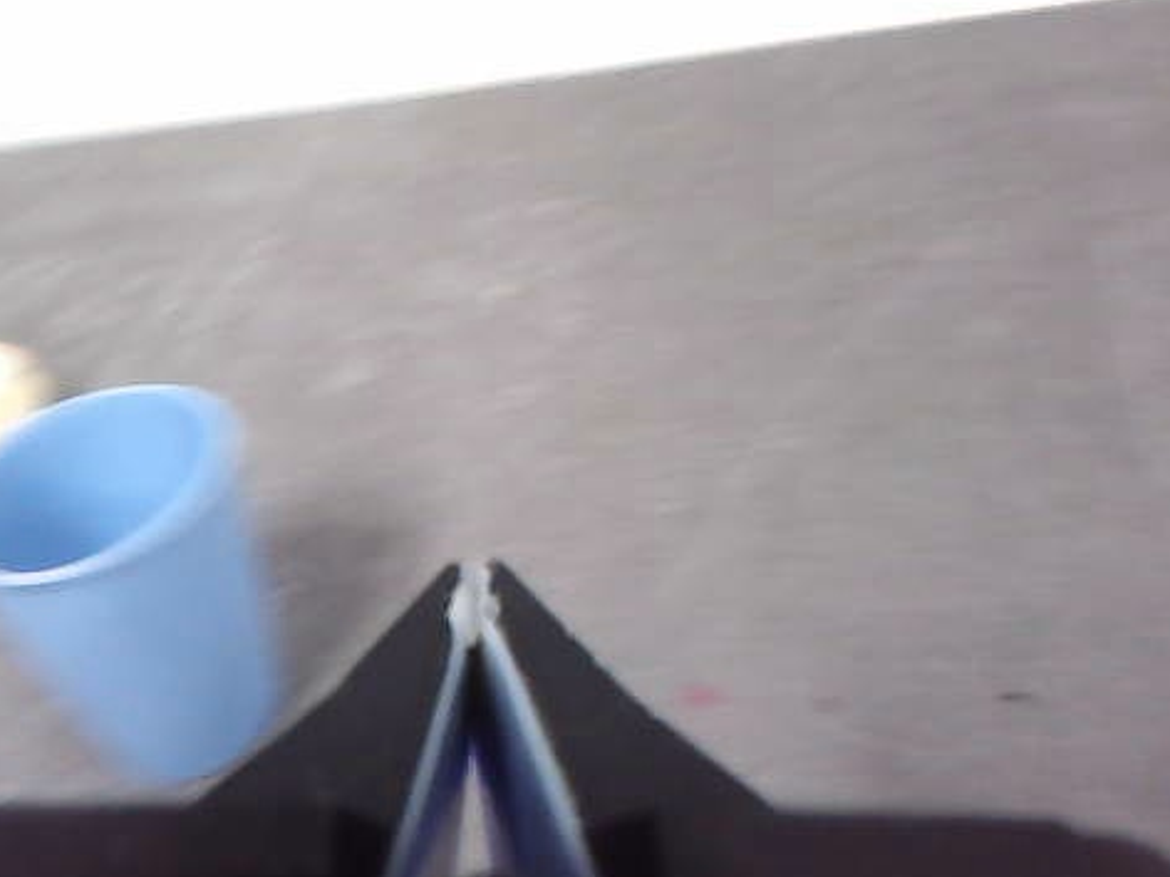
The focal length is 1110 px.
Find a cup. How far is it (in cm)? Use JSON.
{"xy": [167, 652], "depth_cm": 30.8}
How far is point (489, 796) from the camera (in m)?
0.125
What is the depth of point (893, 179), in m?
0.569
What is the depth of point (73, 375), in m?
0.566
